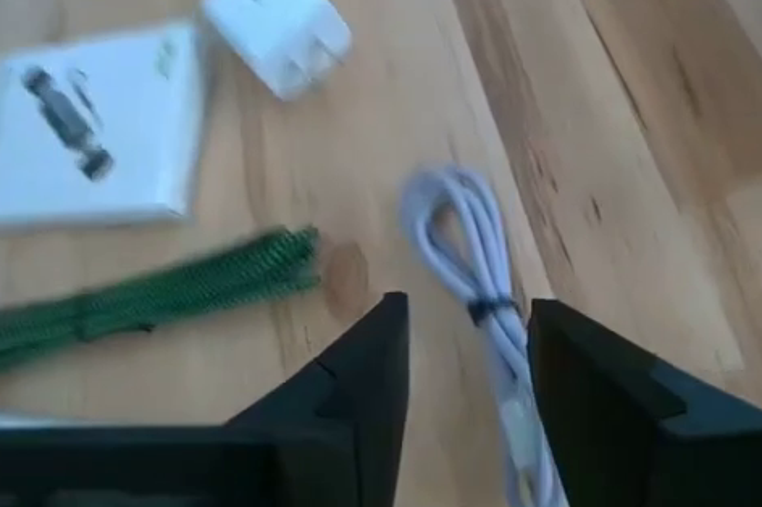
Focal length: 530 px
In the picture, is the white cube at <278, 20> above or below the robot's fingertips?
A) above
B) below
A
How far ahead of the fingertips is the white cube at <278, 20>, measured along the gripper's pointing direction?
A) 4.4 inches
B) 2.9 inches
A
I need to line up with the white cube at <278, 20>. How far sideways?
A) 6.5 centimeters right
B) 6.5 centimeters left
B
